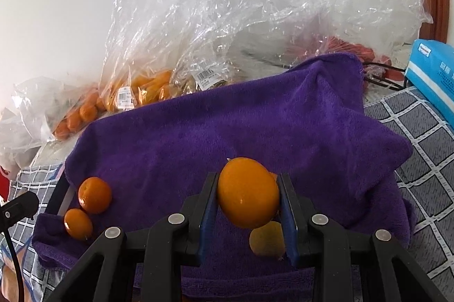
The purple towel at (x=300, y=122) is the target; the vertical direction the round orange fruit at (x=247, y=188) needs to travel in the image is up.
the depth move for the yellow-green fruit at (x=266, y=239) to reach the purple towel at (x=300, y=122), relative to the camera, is farther
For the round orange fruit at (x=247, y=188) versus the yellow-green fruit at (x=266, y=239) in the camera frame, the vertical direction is up.
